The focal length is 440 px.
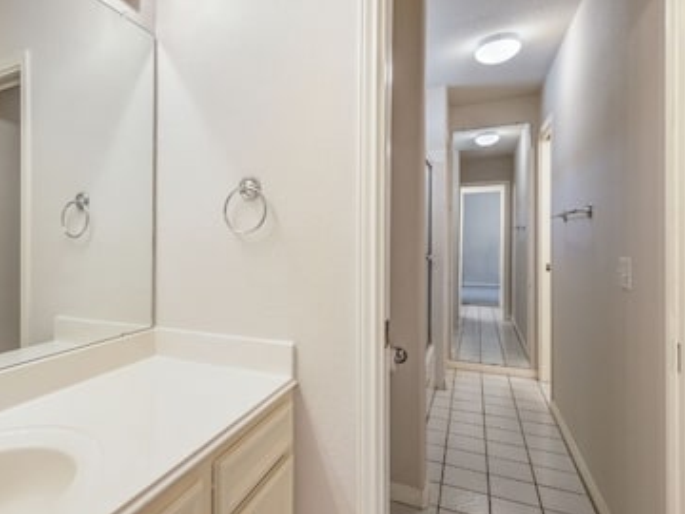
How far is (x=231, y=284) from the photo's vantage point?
137 centimetres

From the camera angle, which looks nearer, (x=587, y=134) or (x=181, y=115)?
(x=181, y=115)

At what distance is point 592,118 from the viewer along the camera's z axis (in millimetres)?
2451

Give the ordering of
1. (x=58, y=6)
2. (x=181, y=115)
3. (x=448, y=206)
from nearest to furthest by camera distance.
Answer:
(x=58, y=6) < (x=181, y=115) < (x=448, y=206)

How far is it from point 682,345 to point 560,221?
2.22 metres

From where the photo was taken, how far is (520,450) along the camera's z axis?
2.84 metres

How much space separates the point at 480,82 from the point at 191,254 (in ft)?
11.0

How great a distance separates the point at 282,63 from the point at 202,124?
0.32 metres

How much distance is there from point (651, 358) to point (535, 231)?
275 centimetres

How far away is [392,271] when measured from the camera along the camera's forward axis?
2.19m

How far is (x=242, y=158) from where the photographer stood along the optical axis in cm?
135

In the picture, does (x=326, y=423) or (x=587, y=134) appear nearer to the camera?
(x=326, y=423)

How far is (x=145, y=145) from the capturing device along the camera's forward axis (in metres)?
1.43

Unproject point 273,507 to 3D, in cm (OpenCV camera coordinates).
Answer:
(-20, 65, 115)

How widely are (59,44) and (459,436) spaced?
291 centimetres

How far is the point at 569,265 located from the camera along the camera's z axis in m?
2.97

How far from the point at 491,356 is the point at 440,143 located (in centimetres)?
227

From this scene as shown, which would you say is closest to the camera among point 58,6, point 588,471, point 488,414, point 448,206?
point 58,6

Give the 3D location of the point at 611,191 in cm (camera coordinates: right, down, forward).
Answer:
(105, -27, 213)

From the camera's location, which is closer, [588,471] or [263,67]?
[263,67]

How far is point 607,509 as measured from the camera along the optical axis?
7.10 ft

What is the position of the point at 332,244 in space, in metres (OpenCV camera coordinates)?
(-0.05, -0.04, 1.28)

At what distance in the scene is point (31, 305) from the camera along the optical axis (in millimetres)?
1094
